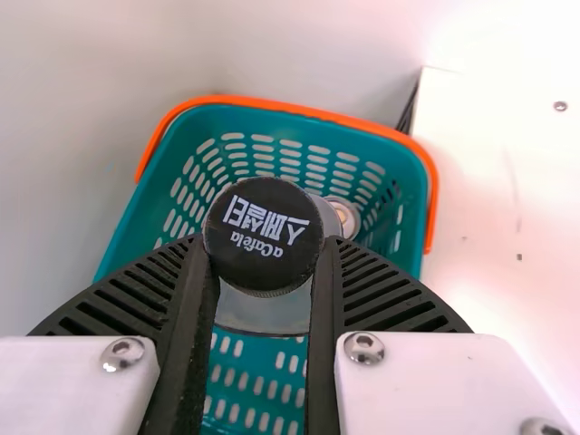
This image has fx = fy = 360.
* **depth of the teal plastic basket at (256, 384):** 44.4 cm
